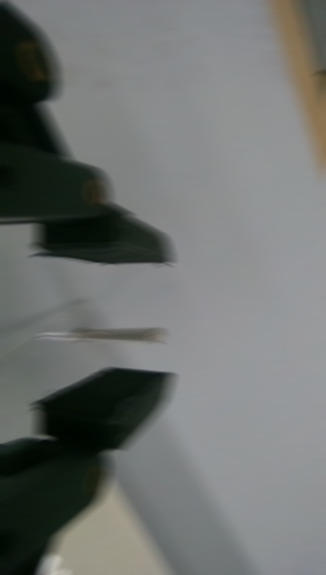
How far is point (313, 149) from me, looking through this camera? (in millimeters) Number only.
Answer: 254
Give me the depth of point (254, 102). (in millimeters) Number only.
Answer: 222
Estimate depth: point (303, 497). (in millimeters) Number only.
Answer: 258
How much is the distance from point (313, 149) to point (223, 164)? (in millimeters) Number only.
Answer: 103
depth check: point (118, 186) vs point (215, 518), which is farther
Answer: point (215, 518)
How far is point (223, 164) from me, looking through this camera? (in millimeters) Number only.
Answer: 210
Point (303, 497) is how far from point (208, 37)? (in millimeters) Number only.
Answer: 374
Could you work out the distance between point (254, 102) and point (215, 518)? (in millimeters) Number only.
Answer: 313
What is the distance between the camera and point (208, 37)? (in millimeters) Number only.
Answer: 202
